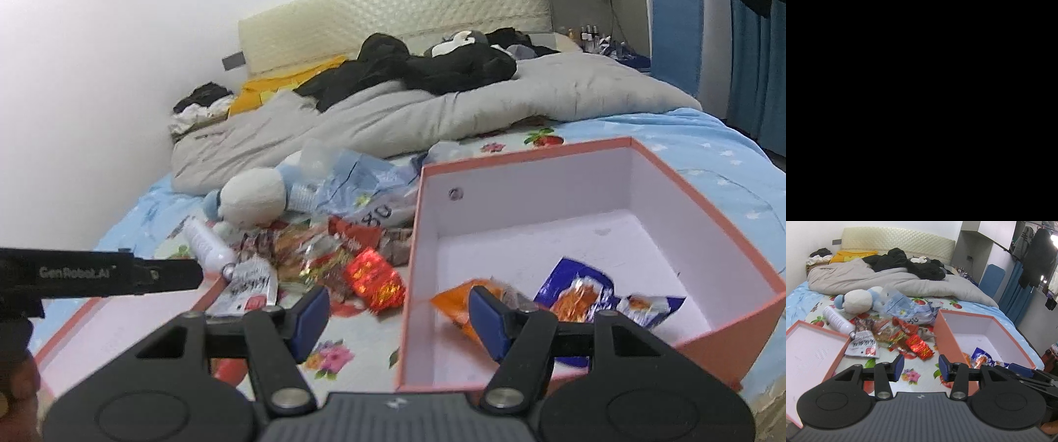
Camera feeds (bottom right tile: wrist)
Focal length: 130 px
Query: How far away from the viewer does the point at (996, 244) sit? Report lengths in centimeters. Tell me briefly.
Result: The point at (996, 244) sits about 143.5 cm away.
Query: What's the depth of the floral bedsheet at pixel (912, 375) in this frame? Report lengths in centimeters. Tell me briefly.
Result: Close to 36.7 cm.
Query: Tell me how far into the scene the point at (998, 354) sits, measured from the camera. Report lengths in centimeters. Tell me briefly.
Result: Approximately 51.8 cm.
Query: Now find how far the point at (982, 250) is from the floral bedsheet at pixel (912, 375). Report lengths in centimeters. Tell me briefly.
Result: They're about 220.7 cm apart.
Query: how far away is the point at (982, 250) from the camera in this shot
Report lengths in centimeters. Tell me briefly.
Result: I'd estimate 167.2 cm.
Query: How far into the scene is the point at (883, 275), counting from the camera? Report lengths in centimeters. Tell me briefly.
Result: Somewhere near 75.7 cm.
